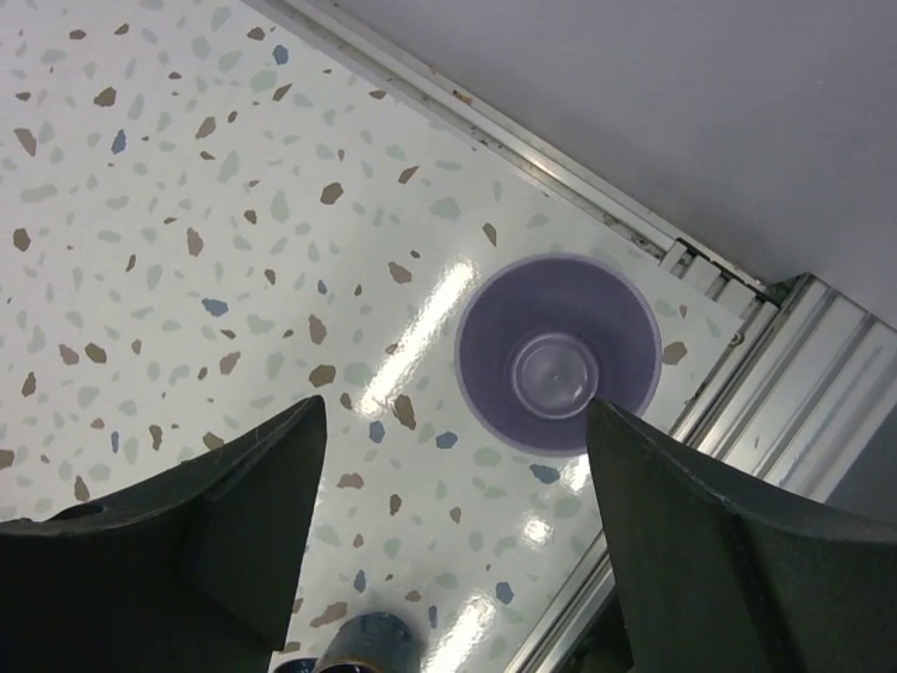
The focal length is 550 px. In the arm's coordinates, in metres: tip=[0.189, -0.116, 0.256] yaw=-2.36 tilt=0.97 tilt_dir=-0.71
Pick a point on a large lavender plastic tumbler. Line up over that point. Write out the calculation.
Large lavender plastic tumbler: pixel (558, 332)
Going straight down, the gripper lands at: (496, 399)
Offset right in the picture ≈ 0.043 m
Offset up in the picture ≈ 0.045 m
Picture right, in the arm's axes = (cos(yaw), sin(yaw)) = (cos(-2.36), sin(-2.36)) = (-0.710, -0.704)
Picture up, in the arm's axes = (-sin(yaw), cos(yaw)) = (0.704, -0.710)
Move = offset right × picture right + offset up × picture up = 0.043 × (-0.710, -0.704) + 0.045 × (0.704, -0.710) = (0.001, -0.062) m
Goal = tip + move = (0.189, -0.116) + (0.001, -0.062) = (0.190, -0.178) m
Length of the move = √(0.001² + (-0.062)²) = 0.062 m
Already lined up (within 0.02 m)? 0.062 ≥ 0.02, so no
